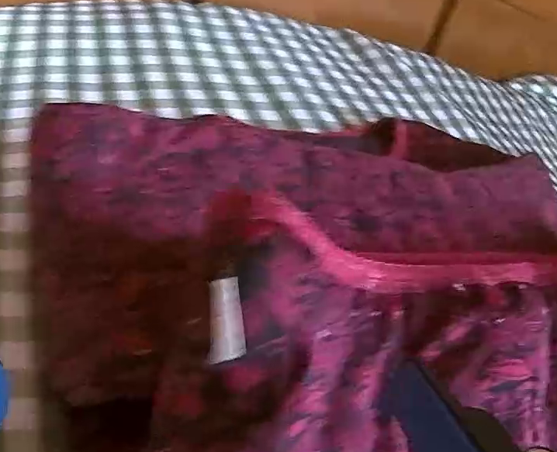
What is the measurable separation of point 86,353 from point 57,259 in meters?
0.050

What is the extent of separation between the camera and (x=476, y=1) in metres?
0.613

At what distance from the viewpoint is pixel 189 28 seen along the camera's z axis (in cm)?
44.2

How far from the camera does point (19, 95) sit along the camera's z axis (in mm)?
301

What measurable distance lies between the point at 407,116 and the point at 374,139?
12.0cm

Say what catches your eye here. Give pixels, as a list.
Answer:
- small white label [227,325]
- pink hem [396,267]

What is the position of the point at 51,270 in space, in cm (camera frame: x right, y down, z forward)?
(-9.6, 1.9, 18.7)

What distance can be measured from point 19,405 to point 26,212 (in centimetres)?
11.2

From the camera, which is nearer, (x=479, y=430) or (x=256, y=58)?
(x=479, y=430)

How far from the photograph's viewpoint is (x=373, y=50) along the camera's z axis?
543 millimetres

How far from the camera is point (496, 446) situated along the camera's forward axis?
7.4 cm

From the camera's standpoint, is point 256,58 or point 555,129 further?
point 555,129

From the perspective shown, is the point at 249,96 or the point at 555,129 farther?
the point at 555,129

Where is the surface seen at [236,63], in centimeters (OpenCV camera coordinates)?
(-3.6, -14.9, 42.4)

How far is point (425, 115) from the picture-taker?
47.9 centimetres

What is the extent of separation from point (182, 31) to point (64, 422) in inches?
15.04

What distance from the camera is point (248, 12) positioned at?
0.515m

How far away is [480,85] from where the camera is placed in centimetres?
58.6
